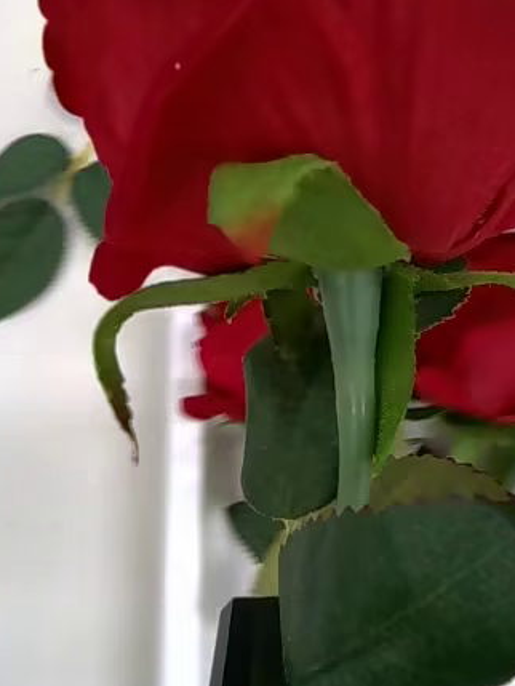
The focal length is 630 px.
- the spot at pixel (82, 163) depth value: 311 mm
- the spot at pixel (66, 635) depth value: 284 mm
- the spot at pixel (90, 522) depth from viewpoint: 291 mm
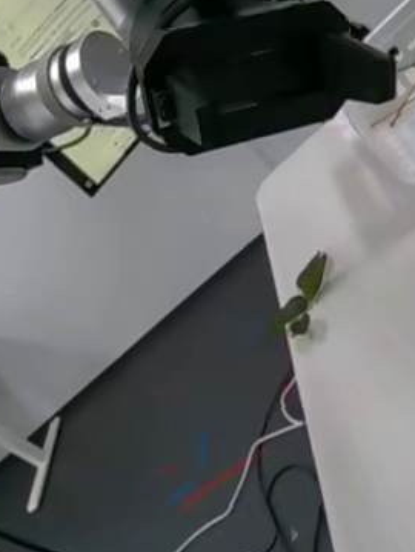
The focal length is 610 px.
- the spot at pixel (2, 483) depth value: 3310 mm
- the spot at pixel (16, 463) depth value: 3347 mm
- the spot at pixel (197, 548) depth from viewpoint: 1773 mm
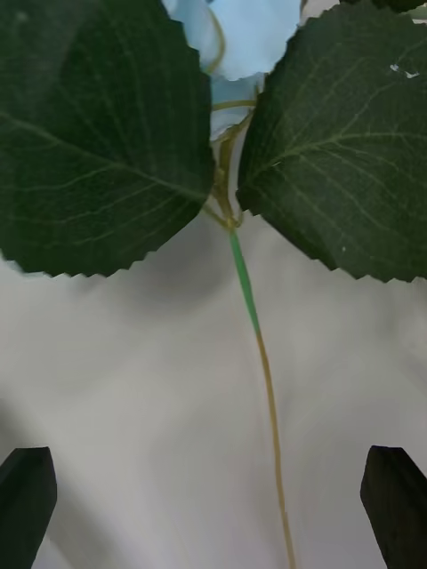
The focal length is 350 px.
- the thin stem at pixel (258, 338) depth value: 192 mm
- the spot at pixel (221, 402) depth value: 189 mm
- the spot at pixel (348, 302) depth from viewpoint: 198 mm
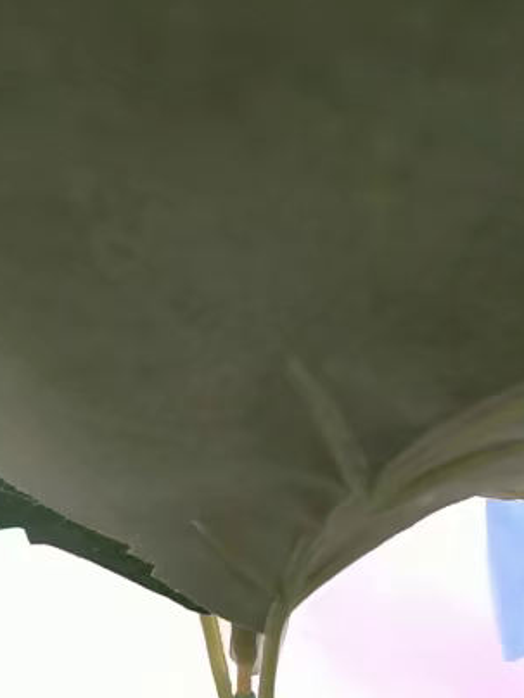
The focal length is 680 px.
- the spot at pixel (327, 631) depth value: 262 mm
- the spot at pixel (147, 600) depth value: 261 mm
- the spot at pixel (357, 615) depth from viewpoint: 264 mm
